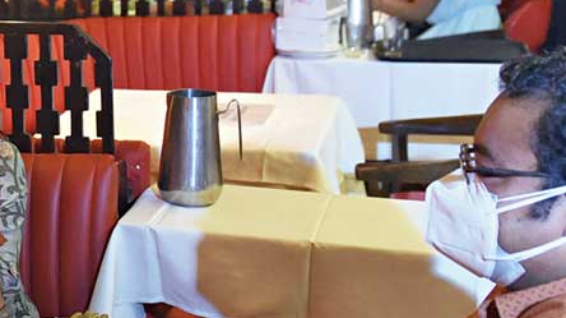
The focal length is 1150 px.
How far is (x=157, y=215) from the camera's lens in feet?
8.88

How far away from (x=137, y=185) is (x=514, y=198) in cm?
163

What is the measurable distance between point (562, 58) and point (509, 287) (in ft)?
0.96

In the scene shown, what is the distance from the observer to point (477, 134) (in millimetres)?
1461

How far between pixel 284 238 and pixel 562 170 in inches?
50.2

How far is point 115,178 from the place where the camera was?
266 centimetres

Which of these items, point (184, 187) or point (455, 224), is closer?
point (455, 224)

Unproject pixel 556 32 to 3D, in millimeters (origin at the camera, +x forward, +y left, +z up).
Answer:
(7452, -1715, 792)

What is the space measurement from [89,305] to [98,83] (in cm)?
54

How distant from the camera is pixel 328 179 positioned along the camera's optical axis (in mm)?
3579

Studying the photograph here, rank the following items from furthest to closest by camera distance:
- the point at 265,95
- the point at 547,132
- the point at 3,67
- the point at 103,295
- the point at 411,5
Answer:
the point at 411,5 → the point at 265,95 → the point at 3,67 → the point at 103,295 → the point at 547,132

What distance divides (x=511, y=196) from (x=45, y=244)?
1.47 m

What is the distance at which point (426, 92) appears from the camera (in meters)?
4.60

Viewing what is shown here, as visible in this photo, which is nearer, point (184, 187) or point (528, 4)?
point (184, 187)

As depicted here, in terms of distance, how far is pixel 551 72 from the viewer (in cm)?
137

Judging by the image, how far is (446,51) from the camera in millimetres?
4620

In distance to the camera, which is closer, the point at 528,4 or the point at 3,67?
the point at 3,67

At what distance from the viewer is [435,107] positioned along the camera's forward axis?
4605mm

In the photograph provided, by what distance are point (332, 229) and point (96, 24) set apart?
95.6 inches

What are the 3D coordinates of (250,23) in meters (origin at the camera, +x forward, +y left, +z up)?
(4.89, 0.14, 0.57)

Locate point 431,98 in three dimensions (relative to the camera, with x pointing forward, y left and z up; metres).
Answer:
(4.61, -0.58, 0.23)

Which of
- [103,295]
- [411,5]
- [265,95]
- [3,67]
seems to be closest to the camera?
[103,295]

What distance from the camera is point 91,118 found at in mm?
3708
